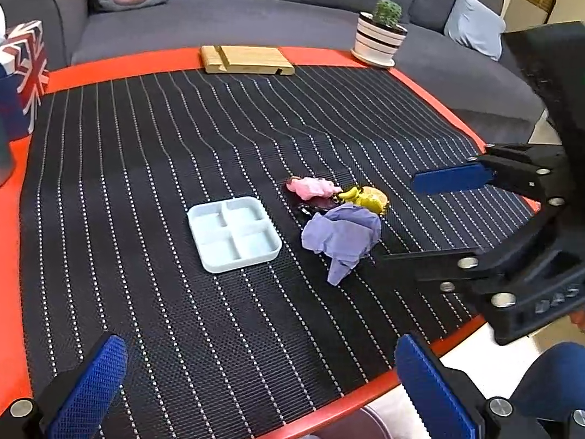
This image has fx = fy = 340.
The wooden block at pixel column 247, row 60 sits forty-two centimetres from the camera.
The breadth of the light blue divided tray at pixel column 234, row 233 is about six centimetres.
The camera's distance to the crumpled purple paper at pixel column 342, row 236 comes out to twenty-two centimetres.
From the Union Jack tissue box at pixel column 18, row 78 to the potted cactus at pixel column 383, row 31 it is fifty-five centimetres.
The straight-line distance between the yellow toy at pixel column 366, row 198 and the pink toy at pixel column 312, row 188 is five centimetres.
